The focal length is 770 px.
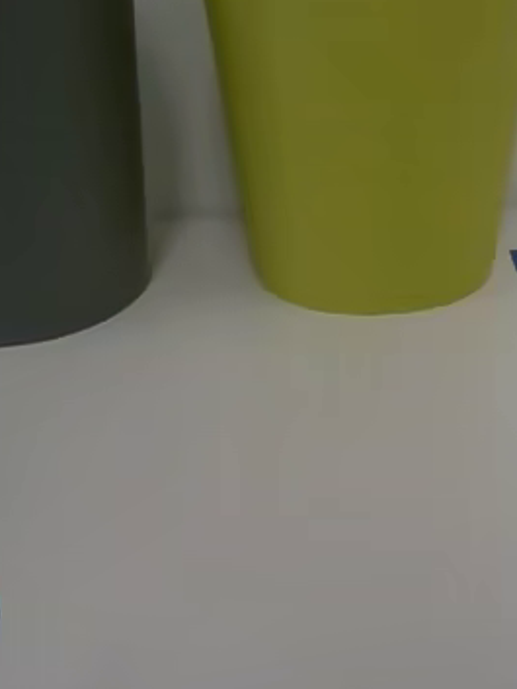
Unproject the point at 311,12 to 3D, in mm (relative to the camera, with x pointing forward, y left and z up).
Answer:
(365, -25, 158)

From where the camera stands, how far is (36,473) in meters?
0.339

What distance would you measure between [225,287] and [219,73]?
0.432ft

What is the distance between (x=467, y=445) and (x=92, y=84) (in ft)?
0.869

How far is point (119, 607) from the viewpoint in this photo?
0.875 ft

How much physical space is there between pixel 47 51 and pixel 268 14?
11.0cm

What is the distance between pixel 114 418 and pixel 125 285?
12.6 centimetres

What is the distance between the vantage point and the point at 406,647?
0.798 feet

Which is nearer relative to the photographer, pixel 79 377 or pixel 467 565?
pixel 467 565

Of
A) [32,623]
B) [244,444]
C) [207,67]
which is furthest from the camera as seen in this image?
[207,67]

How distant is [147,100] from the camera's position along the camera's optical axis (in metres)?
0.570

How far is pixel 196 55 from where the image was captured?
550mm

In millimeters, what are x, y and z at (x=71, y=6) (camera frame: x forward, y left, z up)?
(379, 92, 166)

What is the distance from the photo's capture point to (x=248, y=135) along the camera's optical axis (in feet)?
1.410

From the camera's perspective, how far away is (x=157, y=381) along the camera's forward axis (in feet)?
1.313

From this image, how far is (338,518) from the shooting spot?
0.298m

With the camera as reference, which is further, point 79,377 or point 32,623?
point 79,377

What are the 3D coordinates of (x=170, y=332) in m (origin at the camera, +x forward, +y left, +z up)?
(0.446, 0.051, 0.007)

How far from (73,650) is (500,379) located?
0.774 ft

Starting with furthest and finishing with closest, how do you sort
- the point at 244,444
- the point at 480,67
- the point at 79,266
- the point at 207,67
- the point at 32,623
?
the point at 207,67 > the point at 79,266 > the point at 480,67 > the point at 244,444 > the point at 32,623

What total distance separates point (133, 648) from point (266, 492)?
0.287 feet

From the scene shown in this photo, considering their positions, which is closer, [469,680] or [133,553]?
[469,680]

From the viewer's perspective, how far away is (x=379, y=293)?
44.0cm
